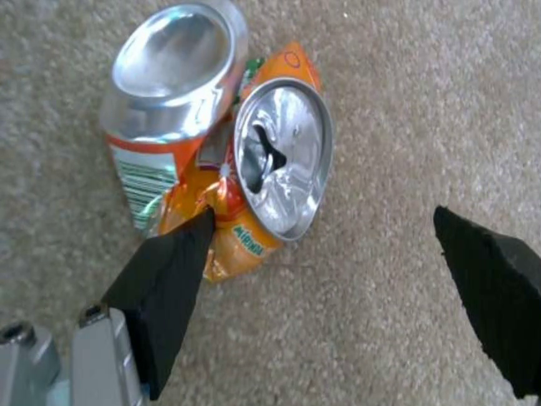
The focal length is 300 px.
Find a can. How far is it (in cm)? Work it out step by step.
Location: (178, 69)
Edge pixels: (113, 64), (207, 131)
Size in the image = √((207 - 113)² + (131 - 64)²) = 115 px
Physical size ≈ 4.2 cm
Depth = focal length × physical size / size in the image = 300 × 4.2 / 115 = 11.0 cm
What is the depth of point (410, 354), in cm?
16.7
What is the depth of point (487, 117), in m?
0.22
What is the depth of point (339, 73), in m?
0.18
